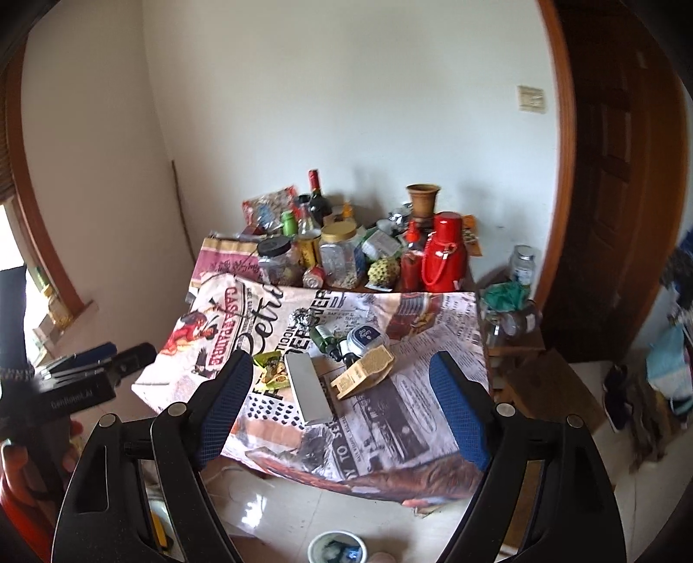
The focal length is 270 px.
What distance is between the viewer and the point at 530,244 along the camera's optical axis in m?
0.780

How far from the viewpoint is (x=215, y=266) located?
78.5cm

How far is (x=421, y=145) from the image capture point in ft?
2.357

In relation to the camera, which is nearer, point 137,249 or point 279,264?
point 279,264

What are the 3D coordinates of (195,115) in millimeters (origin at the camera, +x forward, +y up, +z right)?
(811, 697, -584)

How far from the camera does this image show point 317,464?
0.338m

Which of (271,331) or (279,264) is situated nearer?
(271,331)

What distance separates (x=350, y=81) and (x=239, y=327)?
2.588 ft

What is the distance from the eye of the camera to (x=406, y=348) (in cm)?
50.8

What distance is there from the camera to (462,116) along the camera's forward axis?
0.620 m

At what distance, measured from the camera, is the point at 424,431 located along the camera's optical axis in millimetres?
355

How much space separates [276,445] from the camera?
14.64 inches

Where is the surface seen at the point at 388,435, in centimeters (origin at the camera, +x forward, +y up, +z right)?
(36.2, -23.1, 7.8)

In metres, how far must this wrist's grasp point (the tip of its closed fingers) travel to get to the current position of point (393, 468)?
0.303

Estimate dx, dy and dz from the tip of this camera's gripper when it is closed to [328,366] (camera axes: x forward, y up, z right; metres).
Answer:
(0.372, -0.119, -0.021)

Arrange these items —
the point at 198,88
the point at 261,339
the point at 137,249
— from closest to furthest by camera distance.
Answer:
the point at 261,339, the point at 198,88, the point at 137,249

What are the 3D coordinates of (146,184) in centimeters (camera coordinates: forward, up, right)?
(87.2, 43.9, -83.1)

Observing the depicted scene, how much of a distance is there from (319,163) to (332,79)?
302 mm

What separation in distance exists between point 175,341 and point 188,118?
897mm

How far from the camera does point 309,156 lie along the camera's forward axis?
2.737ft

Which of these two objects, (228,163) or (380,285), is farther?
(228,163)

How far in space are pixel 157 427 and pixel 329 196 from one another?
92.1 centimetres

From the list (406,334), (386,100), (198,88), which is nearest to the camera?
(406,334)

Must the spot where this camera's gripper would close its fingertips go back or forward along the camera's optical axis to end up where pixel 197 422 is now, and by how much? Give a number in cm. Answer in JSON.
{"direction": "back", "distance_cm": 6.0}

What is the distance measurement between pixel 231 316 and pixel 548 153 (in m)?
1.091

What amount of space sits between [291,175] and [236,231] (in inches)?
14.83

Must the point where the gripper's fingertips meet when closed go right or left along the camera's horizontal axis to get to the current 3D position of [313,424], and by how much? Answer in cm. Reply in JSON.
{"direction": "left", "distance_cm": 4.1}
